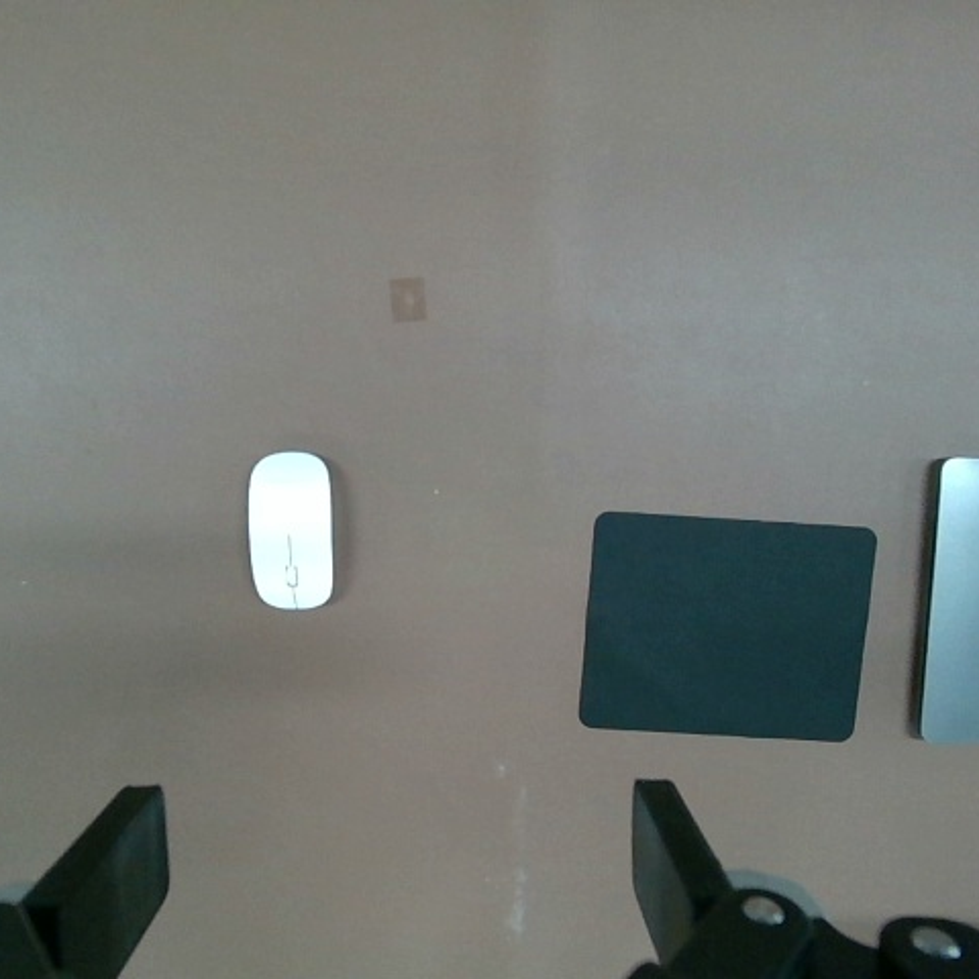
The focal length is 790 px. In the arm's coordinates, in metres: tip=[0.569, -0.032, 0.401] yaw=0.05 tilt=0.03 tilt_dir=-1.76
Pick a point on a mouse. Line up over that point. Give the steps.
Mouse: pixel (290, 494)
Where the gripper would land: (443, 519)
Error right in the image ≈ -0.106 m
Error up in the image ≈ 0.022 m
Image right, in the arm's axes = (cos(yaw), sin(yaw)) = (cos(0.05), sin(0.05)) = (0.999, 0.050)
Image up, in the arm's axes = (-sin(yaw), cos(yaw)) = (-0.050, 0.999)
Move = error right × image right + error up × image up = -0.106 × (0.999, 0.050) + 0.022 × (-0.050, 0.999) = (-0.107, 0.017) m
Goal = tip + move = (0.569, -0.032) + (-0.107, 0.017) = (0.462, -0.015) m
Length of the move = √((-0.107)² + 0.017²) = 0.108 m
Lined up already (within 0.02 m)? 0.108 ≥ 0.02, so no
